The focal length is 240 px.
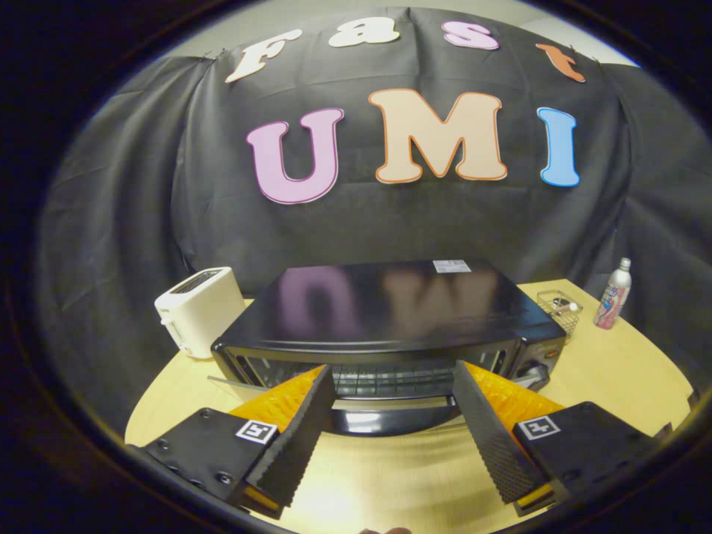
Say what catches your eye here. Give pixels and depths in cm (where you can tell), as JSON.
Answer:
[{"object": "white plastic toaster", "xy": [199, 310], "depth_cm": 41.1}, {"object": "glossy black toaster oven", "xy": [386, 312], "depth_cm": 21.0}, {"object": "small wire basket", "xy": [559, 306]}, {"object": "pale wooden table", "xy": [609, 371]}, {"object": "silver bottle", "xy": [612, 296]}]

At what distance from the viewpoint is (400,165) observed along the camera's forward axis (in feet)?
1.77

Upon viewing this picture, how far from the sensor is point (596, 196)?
17.54 inches

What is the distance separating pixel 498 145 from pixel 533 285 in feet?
1.55

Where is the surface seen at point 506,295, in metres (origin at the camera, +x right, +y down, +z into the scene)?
(0.149, 0.032, 0.208)

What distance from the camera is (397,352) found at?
158 millimetres

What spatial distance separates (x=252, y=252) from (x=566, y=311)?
2.676 ft

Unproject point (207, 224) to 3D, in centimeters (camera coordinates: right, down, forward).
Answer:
(-50.6, -16.5, 69.3)

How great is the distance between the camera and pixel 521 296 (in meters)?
0.20

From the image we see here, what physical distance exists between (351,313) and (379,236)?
43.7cm

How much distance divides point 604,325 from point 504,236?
0.39m

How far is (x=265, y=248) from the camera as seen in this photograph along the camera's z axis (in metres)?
0.70

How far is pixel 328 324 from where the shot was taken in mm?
202

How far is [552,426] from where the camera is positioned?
0.141ft

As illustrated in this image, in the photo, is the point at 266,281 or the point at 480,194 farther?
the point at 266,281

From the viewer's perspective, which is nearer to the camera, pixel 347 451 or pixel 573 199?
pixel 347 451

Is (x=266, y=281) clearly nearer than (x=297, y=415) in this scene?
No

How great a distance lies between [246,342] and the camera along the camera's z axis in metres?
0.18
